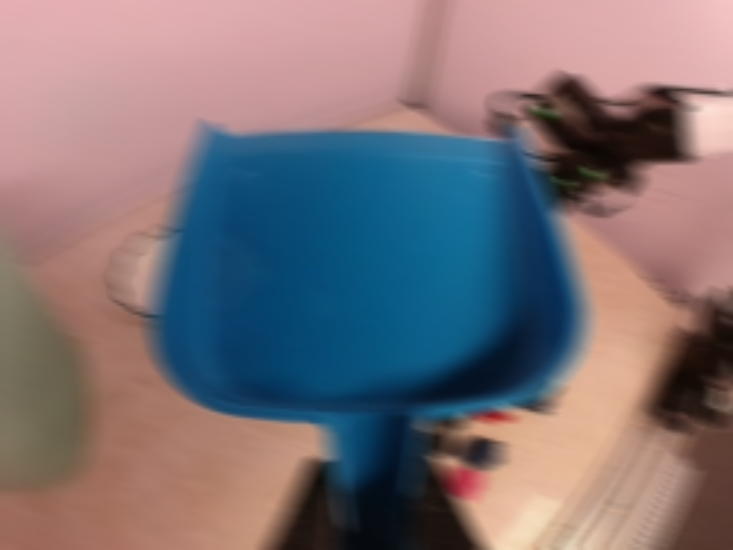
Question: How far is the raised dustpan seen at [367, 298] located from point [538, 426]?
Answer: 15.4 inches

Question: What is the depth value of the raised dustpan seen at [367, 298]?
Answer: 4.7 inches

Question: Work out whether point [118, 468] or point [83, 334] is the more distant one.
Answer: point [83, 334]

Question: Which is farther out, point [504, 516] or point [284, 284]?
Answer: point [504, 516]

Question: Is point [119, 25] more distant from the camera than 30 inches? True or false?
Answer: false

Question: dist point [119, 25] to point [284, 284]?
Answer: 20.6 inches

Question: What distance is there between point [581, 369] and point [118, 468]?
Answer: 21.9 inches

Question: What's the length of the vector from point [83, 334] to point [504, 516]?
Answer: 20.8 inches

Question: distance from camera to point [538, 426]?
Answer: 16.3 inches

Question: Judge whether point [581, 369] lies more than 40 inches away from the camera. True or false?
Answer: false

